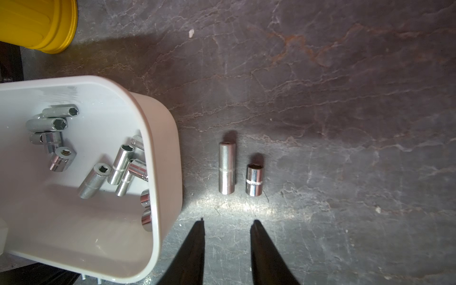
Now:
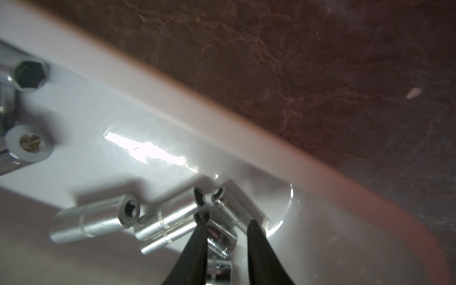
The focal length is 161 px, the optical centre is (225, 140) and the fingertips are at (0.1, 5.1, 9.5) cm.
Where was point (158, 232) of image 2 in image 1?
[119, 176]
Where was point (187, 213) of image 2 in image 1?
[124, 158]
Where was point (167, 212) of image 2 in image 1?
[116, 163]
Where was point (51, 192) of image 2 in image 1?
[77, 179]
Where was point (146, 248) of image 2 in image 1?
[119, 191]
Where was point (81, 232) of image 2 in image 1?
[89, 188]
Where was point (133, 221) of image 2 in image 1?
[106, 174]
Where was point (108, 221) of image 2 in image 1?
[95, 177]
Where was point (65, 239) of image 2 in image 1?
[86, 195]
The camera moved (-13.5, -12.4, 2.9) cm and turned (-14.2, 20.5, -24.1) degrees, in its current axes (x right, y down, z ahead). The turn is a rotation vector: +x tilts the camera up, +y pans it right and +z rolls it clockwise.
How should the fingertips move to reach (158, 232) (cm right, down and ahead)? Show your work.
Same point in image 1: (119, 176)
Lens distortion: small
Corrected for the turn = (119, 176) rotated by (14.2, -20.5, 24.1) degrees = (4, 61)
Shift in y = 61 - 232 = -171 px
Pixels from centre = 61 - 140 = -79 px
Depth = (focal length * move down - pixels from centre * move ahead) / shift = (161 * (-12.4) - (-79) * 2.9) / (-171) = (-1996.4 - (-229.1)) / (-171) = -1767.3 / (-171) = 10.3 cm
Right of the camera ≈ -4.3 cm
Down from the camera ≈ 5.5 cm
From the fingertips = (right, down, depth) - fingertips = (-4.3, 5.5, 10.3) - (0.1, 5.1, 9.5) = (-4.4, 0.4, 0.8) cm
Between the fingers? maybe
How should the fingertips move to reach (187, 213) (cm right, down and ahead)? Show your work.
Same point in image 1: (124, 158)
Lens distortion: small
Corrected for the turn = (124, 158) rotated by (14.2, -20.5, 24.1) degrees = (20, 39)
Shift in y = 39 - 213 = -174 px
Pixels from centre = 39 - 140 = -101 px
Depth = (focal length * move down - pixels from centre * move ahead) / shift = (161 * (-12.4) - (-101) * 2.9) / (-174) = (-1996.4 - (-292.9)) / (-174) = -1703.5 / (-174) = 9.8 cm
Right of the camera ≈ -2.3 cm
Down from the camera ≈ 4.2 cm
From the fingertips = (right, down, depth) - fingertips = (-2.3, 4.2, 9.8) - (0.1, 5.1, 9.5) = (-2.4, -0.9, 0.3) cm
Between the fingers? maybe
